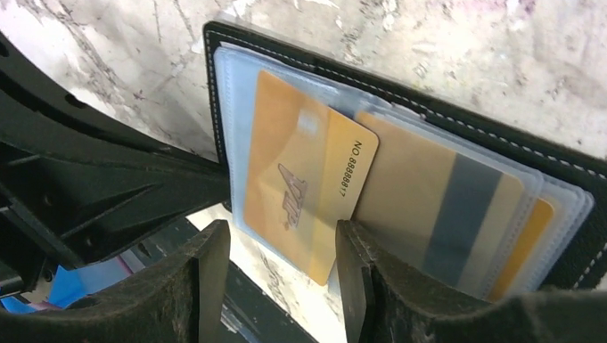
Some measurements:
I'm trying to figure out if the surface at (61, 167) or the surface at (531, 13) is closer to the camera. Which? The surface at (531, 13).
Measure how far the surface at (40, 280) and the surface at (62, 240) are from each other. A rough figure will do. Roughly 2cm.
what's the real distance the surface at (197, 134) to the surface at (61, 167)
A rough figure will do. Roughly 7cm.
Looking at this photo, would you say the surface at (266, 26) is nearer to the camera than the surface at (197, 134)? Yes.
